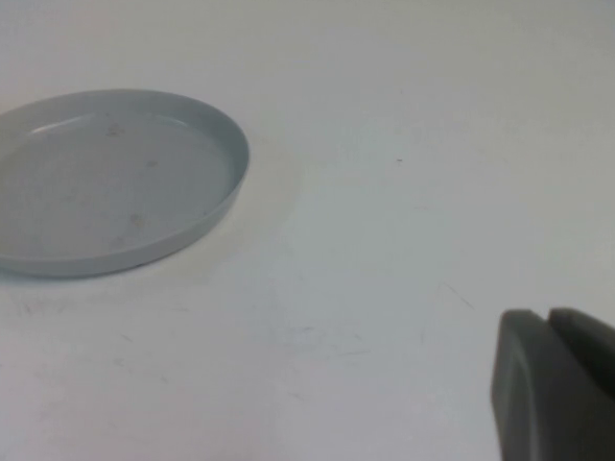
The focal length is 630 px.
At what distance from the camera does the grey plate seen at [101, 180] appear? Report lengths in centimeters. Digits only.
36.0
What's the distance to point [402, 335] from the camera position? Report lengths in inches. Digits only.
11.3
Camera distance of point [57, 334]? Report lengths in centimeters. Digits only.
27.6
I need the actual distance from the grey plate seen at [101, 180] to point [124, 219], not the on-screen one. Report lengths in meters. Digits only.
0.039
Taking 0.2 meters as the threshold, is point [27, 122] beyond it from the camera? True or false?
True
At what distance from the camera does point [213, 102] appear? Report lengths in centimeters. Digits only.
44.3
